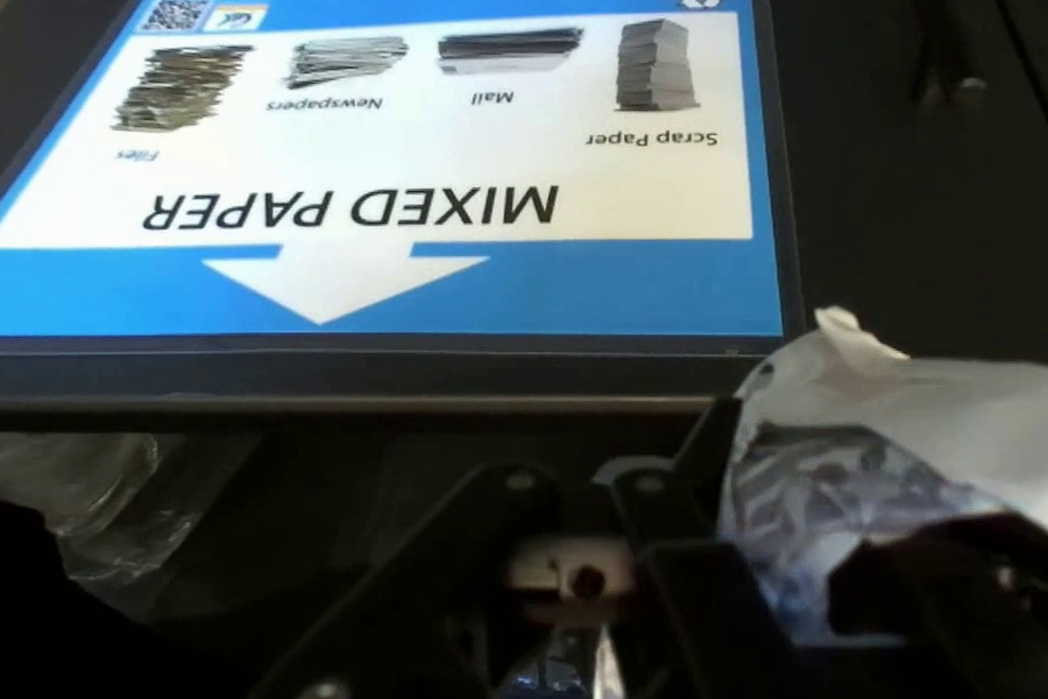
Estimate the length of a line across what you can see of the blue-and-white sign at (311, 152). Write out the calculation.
True span ≈ 27.2 cm
Endpoints: (31, 156), (765, 146)
Span in pixels = √((765 - 31)² + (156 - 146)²) = 734 px
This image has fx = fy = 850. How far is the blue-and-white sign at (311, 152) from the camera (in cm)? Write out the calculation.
Depth = focal length · true span / span in pixels = 850 · 27.2 / 734 = 31.5 cm
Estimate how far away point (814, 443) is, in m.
0.130
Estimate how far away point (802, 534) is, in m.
0.118
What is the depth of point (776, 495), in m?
0.124
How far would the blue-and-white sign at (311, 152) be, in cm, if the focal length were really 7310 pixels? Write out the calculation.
Depth = focal length · true span / span in pixels = 7310 · 27.2 / 734 = 270.9 cm
